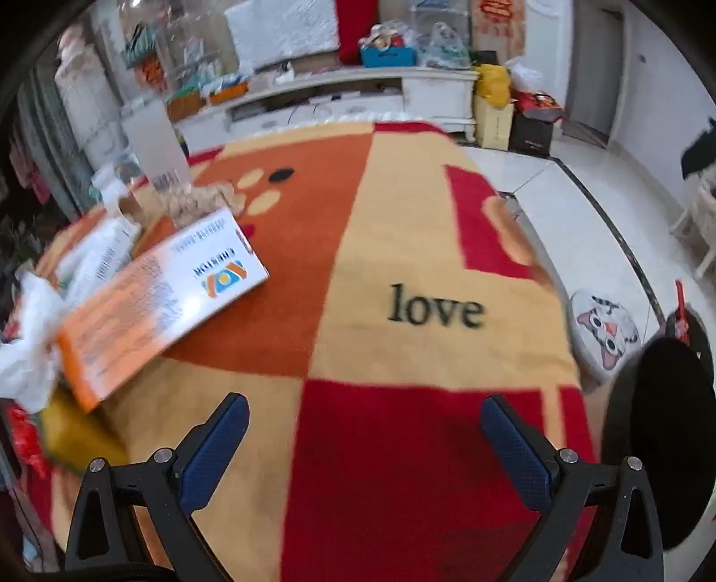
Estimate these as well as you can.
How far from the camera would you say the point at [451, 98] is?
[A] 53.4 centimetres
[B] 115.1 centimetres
[B]
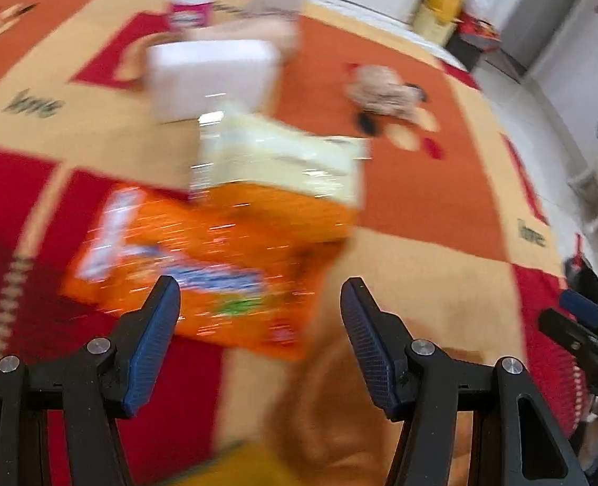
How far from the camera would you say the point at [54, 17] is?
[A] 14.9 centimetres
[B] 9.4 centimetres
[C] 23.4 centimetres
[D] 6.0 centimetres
[C]
